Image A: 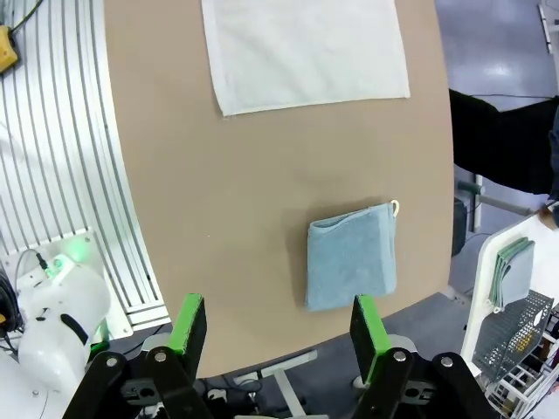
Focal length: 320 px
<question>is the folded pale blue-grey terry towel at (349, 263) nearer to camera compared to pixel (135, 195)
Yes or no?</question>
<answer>no</answer>
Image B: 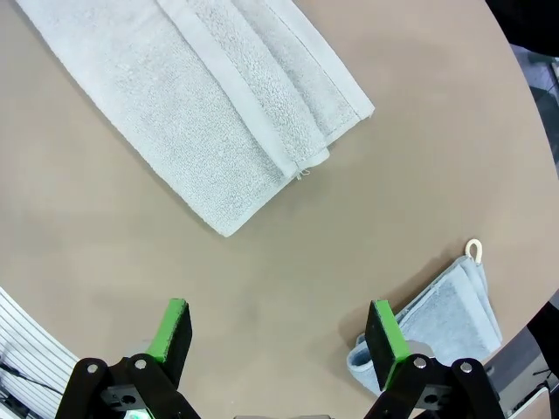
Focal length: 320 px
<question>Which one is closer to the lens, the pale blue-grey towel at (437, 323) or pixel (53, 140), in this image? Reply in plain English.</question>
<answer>The nearer to the camera, of the pale blue-grey towel at (437, 323) and pixel (53, 140), is pixel (53, 140).</answer>
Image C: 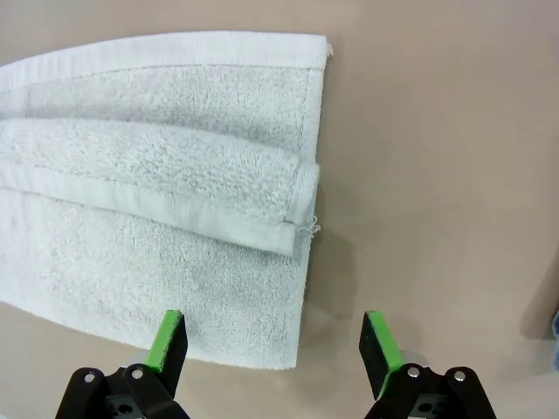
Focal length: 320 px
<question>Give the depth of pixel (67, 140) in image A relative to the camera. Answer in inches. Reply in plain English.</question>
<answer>Along the camera's viewing axis, pixel (67, 140) in image A is 18.8 in out.</answer>
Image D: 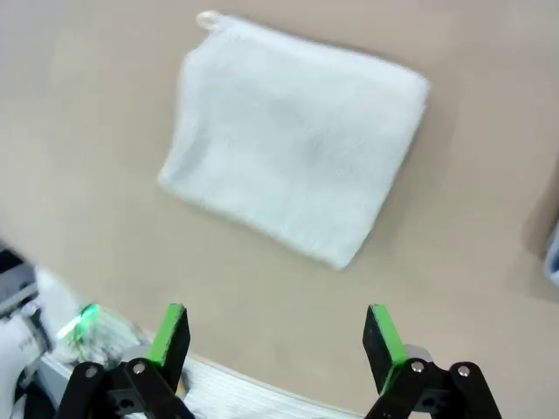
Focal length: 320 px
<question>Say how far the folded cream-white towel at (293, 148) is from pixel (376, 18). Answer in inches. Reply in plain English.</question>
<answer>The real-world distance between the folded cream-white towel at (293, 148) and pixel (376, 18) is approximately 5.1 in.</answer>
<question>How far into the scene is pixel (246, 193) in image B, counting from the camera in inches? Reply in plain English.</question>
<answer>The photo places pixel (246, 193) in image B at a depth of 10.0 in.</answer>
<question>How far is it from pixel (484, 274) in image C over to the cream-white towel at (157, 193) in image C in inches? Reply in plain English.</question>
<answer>The distance of pixel (484, 274) in image C from the cream-white towel at (157, 193) in image C is about 6.7 in.</answer>
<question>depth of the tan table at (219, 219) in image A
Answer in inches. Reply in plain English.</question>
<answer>Seen from the camera, the tan table at (219, 219) in image A lies at a depth of 18.4 in.</answer>
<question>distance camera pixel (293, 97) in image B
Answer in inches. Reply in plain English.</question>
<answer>Seen from the camera, pixel (293, 97) in image B lies at a depth of 9.0 in.</answer>
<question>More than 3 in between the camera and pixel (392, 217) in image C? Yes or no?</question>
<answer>yes</answer>
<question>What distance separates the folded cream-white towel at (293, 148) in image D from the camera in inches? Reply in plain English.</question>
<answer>The scene depth at the folded cream-white towel at (293, 148) in image D is 9.4 in.</answer>
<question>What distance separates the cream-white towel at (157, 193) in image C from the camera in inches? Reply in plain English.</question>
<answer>Along the camera's viewing axis, the cream-white towel at (157, 193) in image C is 5.1 in out.</answer>
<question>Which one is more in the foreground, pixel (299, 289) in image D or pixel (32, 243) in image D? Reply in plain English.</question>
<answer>The nearer to the camera, of pixel (299, 289) in image D and pixel (32, 243) in image D, is pixel (299, 289) in image D.</answer>
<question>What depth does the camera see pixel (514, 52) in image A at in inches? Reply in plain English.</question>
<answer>The distance between the lens and pixel (514, 52) in image A is 68.8 in.</answer>
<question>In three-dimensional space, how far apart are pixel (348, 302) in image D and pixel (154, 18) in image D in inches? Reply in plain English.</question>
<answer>The estimated distance from pixel (154, 18) in image D to pixel (348, 302) in image D is 13.5 in.</answer>
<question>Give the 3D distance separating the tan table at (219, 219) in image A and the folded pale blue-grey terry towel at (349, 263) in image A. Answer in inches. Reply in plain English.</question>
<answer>The straight-line distance between the tan table at (219, 219) in image A and the folded pale blue-grey terry towel at (349, 263) in image A is 9.3 in.</answer>
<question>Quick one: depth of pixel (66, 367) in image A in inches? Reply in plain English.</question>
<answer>The scene depth at pixel (66, 367) in image A is 13.0 in.</answer>
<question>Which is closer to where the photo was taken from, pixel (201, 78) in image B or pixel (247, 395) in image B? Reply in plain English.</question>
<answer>Comparing how far pixel (201, 78) in image B and pixel (247, 395) in image B are from the camera, the nearer is pixel (201, 78) in image B.</answer>
